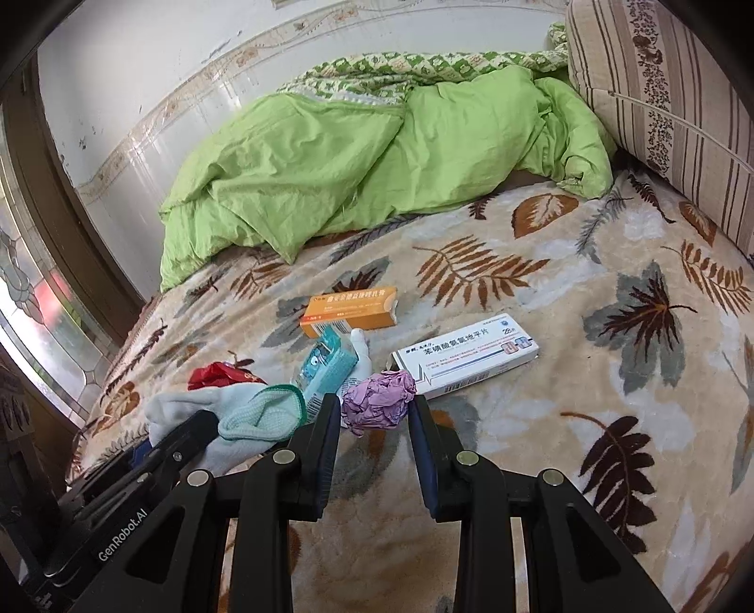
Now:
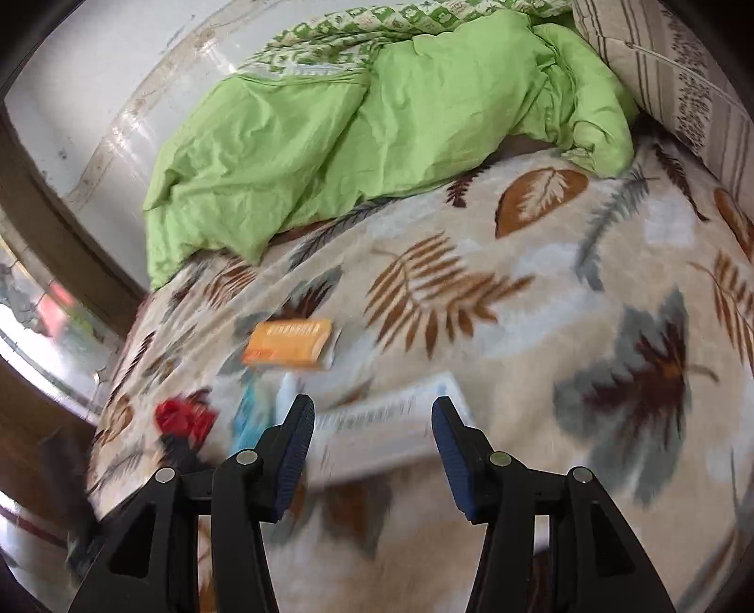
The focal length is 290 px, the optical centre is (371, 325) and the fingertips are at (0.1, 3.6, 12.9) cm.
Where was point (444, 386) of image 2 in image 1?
[505, 322]
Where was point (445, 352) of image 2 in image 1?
[495, 305]
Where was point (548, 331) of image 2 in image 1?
[568, 288]
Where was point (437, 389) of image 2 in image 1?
[501, 324]
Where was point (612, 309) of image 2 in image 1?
[610, 275]
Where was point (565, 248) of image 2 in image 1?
[569, 243]
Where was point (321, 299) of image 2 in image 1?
[371, 281]
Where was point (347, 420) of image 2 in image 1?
[433, 347]
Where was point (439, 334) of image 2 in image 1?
[489, 294]
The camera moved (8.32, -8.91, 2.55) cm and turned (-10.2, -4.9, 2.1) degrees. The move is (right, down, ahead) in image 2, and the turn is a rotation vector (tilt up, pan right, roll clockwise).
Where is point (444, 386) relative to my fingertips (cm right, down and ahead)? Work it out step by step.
Match in image 1: (505, 322)
Lens distortion: small
Without the rotation = (505, 322) rotated by (10.2, 4.9, -2.1) degrees = (538, 263)
Parallax in y = 263 - 386 = -123 px
Pixels from centre = 263 - 325 = -62 px
Depth = (focal length · move down - pixels from centre · move ahead) / parallax = (290 · (-8.91) - (-62) · 2.55) / (-123) = (-2583.9 - (-158.1)) / (-123) = -2425.8 / (-123) = 19.7 cm
Right of the camera ≈ 5.1 cm
Down from the camera ≈ 4.3 cm
Offset = (right, down, depth) - fingertips = (5.1, 4.3, 19.7) - (0.1, 3.6, 12.9) = (5.0, 0.7, 6.8) cm
Would closing now pinch that exact spot? no
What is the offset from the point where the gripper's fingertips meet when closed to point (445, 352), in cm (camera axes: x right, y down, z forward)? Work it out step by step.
Match in image 1: (495, 305)
Lens distortion: small
Without the rotation = (495, 305) rotated by (10.2, 4.9, -2.1) degrees = (528, 244)
Parallax in y = 244 - 352 = -108 px
Pixels from centre = 244 - 325 = -81 px
Depth = (focal length · move down - pixels from centre · move ahead) / parallax = (290 · (-8.91) - (-81) · 2.55) / (-108) = (-2583.9 - (-206.55)) / (-108) = -2377.35 / (-108) = 22.0 cm
Right of the camera = (x - centre x) · depth / focal length = (445 - 371) · 22.0 / 290 = 5.6 cm
Down from the camera = (y - centre y) · depth / focal length = (352 - 325) · 22.0 / 290 = 2.0 cm
Offset = (right, down, depth) - fingertips = (5.6, 2.0, 22.0) - (0.1, 3.6, 12.9) = (5.5, -1.6, 9.1) cm
Would closing now pinch that exact spot? no
